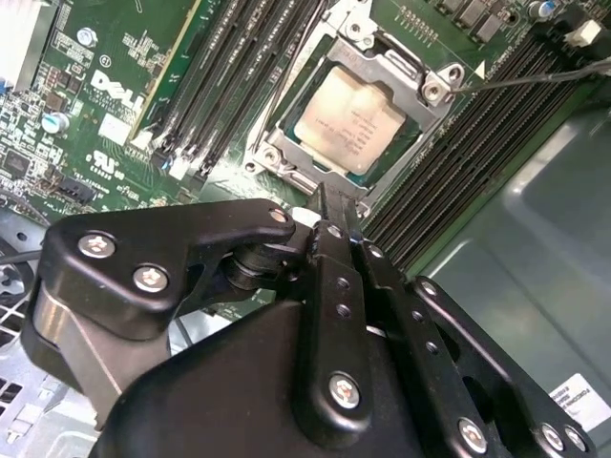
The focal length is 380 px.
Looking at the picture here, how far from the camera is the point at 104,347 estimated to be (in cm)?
6.5

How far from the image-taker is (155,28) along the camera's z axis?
0.170 meters

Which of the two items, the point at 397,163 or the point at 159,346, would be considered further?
the point at 397,163

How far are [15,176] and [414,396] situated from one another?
0.225 m

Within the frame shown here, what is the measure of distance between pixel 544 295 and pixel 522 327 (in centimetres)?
1.6

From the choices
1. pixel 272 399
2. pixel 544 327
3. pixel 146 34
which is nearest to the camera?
pixel 272 399

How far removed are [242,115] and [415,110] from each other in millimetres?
85

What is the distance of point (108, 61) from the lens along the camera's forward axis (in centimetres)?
17.6

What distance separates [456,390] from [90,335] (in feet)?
0.230

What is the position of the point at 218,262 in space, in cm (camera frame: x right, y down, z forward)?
(-2.2, 0.9, 9.9)

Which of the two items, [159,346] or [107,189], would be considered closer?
[159,346]

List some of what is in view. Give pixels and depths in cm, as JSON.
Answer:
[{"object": "cpu", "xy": [355, 118], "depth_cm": 18.2}]

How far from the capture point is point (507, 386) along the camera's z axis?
9.1 cm

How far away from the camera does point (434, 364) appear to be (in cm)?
8.0

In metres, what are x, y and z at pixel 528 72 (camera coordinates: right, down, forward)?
(0.107, -0.074, 0.178)

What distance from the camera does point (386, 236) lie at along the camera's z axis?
217mm

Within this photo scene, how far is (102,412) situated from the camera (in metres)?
0.064

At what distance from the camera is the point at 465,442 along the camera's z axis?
64mm
